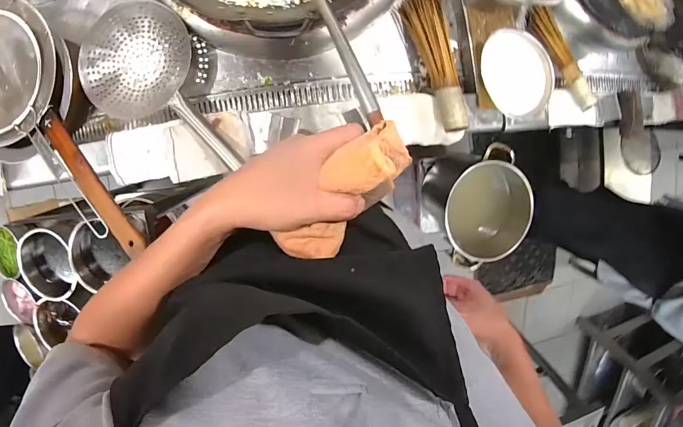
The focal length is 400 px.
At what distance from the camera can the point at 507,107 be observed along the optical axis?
69.3 centimetres

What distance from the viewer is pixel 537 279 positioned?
1761 millimetres

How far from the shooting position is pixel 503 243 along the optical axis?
38.85 inches

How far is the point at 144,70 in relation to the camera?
0.685 metres

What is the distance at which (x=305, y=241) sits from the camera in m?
0.333

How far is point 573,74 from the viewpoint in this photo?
72.9 cm

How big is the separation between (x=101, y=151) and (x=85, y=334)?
1.650ft

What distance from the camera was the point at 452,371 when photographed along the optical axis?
226 millimetres

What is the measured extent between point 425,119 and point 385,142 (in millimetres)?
458

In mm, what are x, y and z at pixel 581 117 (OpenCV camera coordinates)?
(554, -201, 755)

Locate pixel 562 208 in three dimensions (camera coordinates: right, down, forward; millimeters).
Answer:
(1056, -10, 1663)

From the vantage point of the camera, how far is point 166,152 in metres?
0.670

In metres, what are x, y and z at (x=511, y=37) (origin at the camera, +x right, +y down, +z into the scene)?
(0.335, -0.318, 0.643)

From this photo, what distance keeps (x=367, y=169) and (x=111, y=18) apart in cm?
64.9

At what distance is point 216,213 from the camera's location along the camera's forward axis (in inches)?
12.22

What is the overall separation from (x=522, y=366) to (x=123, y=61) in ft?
2.882

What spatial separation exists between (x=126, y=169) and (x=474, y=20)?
2.477 ft
